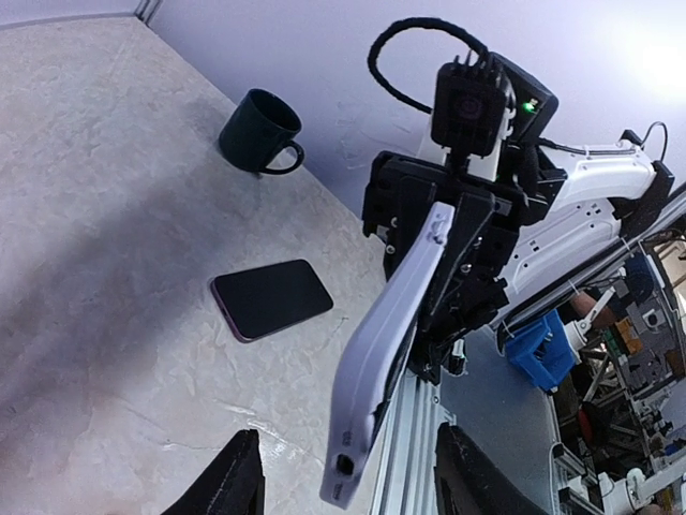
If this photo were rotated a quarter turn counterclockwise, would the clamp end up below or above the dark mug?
above

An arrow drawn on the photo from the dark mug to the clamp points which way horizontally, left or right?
right

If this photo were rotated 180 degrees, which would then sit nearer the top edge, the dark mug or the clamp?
the clamp

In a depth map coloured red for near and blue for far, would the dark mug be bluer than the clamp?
yes

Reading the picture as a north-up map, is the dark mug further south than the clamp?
no

